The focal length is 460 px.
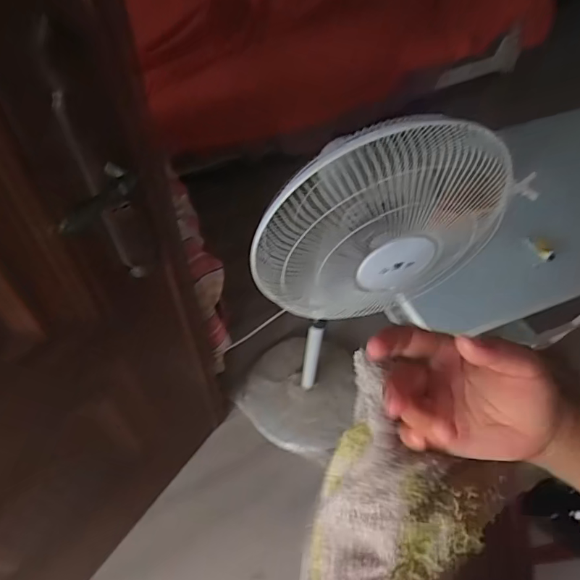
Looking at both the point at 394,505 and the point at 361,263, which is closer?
the point at 394,505

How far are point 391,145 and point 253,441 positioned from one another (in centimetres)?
109.0

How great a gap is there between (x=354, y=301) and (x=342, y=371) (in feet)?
2.174

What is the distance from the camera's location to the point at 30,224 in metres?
0.580

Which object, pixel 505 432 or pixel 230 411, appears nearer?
pixel 505 432

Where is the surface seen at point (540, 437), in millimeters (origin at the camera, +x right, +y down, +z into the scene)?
(164, 97, 306)

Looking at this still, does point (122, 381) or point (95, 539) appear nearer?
point (122, 381)

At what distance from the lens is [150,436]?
107.9cm

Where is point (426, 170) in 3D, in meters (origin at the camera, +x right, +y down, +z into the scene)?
(0.168, -0.147, 0.569)

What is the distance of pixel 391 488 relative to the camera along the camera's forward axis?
0.296m

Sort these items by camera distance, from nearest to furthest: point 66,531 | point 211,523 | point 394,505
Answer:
point 394,505
point 66,531
point 211,523

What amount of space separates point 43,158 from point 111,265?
21.8cm

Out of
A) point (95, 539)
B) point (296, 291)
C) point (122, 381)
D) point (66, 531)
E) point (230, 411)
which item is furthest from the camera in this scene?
point (230, 411)

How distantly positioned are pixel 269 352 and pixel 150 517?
582 mm

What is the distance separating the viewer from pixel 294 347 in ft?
4.931

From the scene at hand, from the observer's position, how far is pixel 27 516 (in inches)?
33.92

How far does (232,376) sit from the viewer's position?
1.462m

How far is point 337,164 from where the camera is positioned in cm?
56.0

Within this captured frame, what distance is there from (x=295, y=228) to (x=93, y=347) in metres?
0.418

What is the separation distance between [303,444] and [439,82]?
1838 millimetres

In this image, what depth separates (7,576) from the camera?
0.871 m

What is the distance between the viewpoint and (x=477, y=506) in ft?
1.024

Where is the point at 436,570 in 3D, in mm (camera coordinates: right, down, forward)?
(93, 178, 296)
